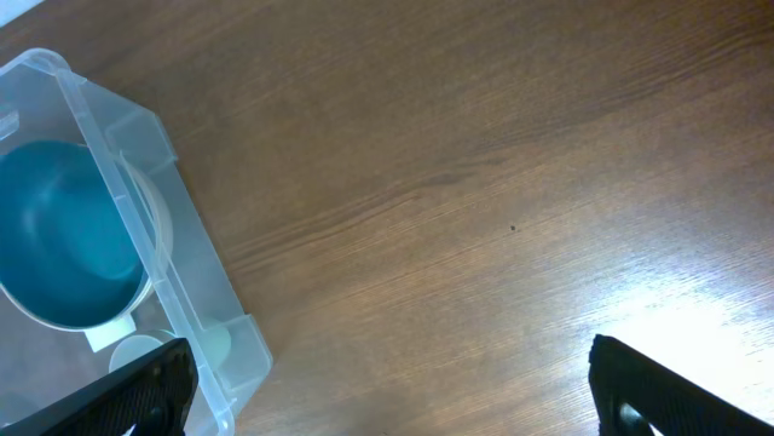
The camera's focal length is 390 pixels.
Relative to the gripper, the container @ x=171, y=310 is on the left.
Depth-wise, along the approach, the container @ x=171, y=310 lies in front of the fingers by 196 mm.
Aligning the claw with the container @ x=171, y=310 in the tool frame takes 182 mm left and 140 mm down.
